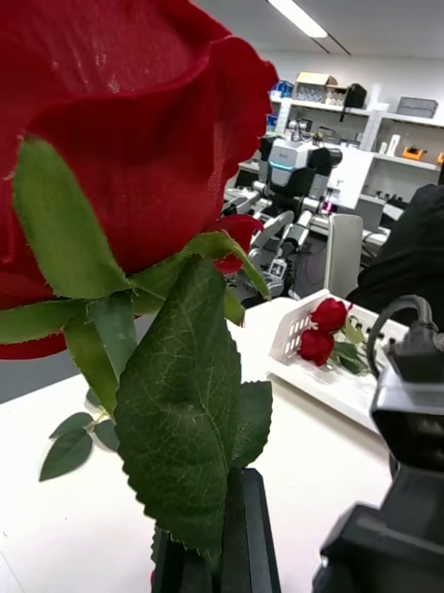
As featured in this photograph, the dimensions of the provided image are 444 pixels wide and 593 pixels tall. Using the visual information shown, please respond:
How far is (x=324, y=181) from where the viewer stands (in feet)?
6.779

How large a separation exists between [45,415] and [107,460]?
11.4 cm

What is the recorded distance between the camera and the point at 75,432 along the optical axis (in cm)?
45.8

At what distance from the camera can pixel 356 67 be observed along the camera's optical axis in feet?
15.335

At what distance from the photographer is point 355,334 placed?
715mm

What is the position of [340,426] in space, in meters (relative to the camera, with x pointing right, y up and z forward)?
(0.200, -0.215, 0.598)

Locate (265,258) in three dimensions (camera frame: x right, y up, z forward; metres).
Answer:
(0.286, 0.247, 2.315)

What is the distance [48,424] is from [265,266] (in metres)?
1.972

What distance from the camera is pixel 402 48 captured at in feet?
14.120

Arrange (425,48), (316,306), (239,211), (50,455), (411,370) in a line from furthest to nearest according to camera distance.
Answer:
(425,48)
(239,211)
(316,306)
(50,455)
(411,370)

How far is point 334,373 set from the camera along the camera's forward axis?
0.727 meters

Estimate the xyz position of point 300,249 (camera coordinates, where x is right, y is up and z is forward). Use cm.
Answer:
(45.2, 26.6, 204.6)

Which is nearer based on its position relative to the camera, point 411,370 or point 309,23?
point 411,370

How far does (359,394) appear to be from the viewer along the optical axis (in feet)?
2.233

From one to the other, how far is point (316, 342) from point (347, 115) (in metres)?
5.096

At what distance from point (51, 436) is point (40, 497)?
0.273 feet

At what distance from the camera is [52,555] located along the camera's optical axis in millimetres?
336

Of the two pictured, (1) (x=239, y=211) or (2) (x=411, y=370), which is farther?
(1) (x=239, y=211)

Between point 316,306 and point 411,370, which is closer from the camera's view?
point 411,370

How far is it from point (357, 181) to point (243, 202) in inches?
40.21

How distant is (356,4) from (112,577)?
5036mm

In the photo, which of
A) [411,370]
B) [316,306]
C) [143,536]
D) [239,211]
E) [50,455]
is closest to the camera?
[411,370]

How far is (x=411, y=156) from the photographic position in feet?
14.353
